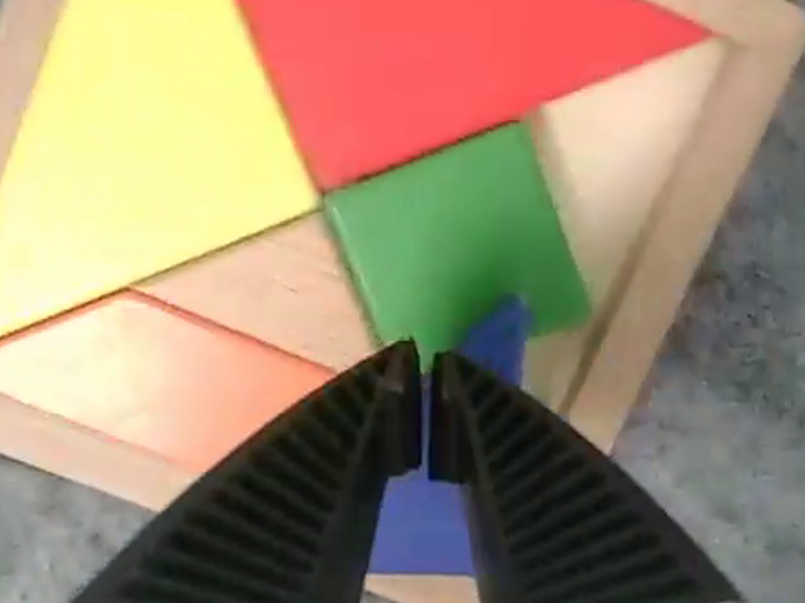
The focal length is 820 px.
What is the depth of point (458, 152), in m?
0.139
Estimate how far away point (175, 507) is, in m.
0.090
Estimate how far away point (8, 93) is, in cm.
13.8
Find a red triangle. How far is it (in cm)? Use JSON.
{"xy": [408, 28], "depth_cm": 13.7}
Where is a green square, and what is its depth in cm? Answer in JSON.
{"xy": [454, 230], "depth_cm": 14.0}
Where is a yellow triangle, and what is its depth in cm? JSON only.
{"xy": [153, 155], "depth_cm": 13.9}
